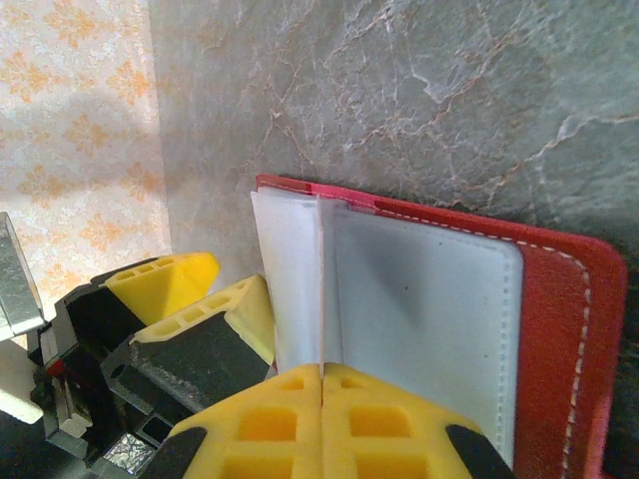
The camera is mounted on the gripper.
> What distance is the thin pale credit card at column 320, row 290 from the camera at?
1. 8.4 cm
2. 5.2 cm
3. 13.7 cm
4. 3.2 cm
3
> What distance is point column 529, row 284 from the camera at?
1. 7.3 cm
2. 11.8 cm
1
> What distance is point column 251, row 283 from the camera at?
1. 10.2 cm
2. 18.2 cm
2
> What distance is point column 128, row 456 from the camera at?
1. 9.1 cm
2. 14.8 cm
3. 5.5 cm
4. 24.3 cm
2
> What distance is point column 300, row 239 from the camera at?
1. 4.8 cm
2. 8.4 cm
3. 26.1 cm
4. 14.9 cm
4
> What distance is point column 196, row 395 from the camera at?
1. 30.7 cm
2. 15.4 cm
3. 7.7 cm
2
